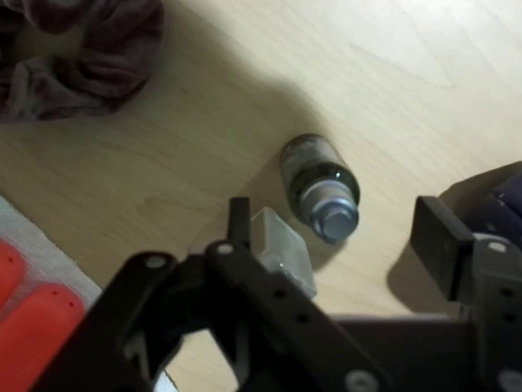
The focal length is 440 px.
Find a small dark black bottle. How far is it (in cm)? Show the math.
Position in the image: (321, 185)
Edge pixels: (290, 208), (348, 168)
Size in the image = √((348 − 290)² + (208 − 168)²) = 70 px
Physical size ≈ 2.8 cm
Distance from the camera = focal length × physical size / size in the image = 440 × 2.8 / 70 = 17.6 cm
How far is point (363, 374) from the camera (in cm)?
7.1
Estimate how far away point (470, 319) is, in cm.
9.9
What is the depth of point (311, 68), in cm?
20.9
